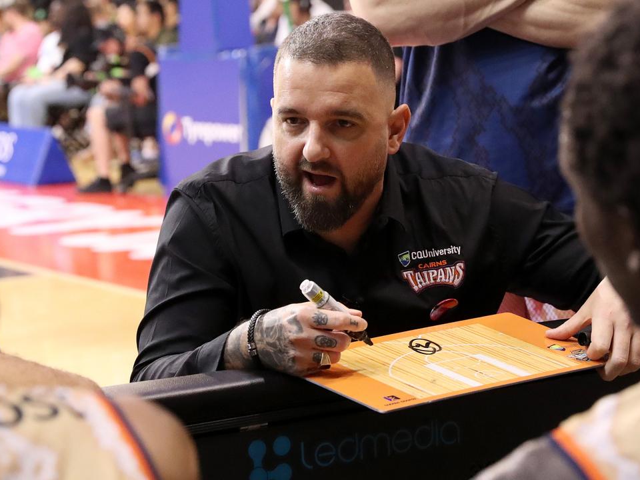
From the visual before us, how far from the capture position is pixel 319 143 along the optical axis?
2137mm

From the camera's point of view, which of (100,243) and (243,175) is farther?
(100,243)

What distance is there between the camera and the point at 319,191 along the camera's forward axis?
7.14ft

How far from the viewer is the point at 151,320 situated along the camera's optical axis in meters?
2.08

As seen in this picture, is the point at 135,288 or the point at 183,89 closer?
the point at 135,288

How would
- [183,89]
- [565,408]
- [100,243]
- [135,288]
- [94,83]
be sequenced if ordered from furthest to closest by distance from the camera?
[94,83]
[183,89]
[100,243]
[135,288]
[565,408]

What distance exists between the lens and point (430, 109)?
8.37 ft

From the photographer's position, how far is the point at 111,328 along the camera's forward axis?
490 cm

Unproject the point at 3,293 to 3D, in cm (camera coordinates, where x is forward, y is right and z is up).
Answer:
(564, -177, -30)

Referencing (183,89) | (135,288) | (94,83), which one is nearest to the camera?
(135,288)

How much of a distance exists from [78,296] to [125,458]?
187 inches

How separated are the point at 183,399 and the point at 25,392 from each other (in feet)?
1.85

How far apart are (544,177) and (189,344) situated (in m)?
1.01

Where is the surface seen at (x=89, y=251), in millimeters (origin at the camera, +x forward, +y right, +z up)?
(6661, -1523, -72)

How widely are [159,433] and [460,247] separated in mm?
1414

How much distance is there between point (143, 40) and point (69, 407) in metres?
9.17

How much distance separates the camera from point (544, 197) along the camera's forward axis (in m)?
2.51

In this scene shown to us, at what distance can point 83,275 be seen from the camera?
19.8ft

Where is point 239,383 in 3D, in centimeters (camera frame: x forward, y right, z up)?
(160, -13, -23)

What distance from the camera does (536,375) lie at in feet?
5.65

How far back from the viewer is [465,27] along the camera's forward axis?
2321 mm

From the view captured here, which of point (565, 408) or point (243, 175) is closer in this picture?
point (565, 408)

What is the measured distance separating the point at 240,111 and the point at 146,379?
5832 millimetres
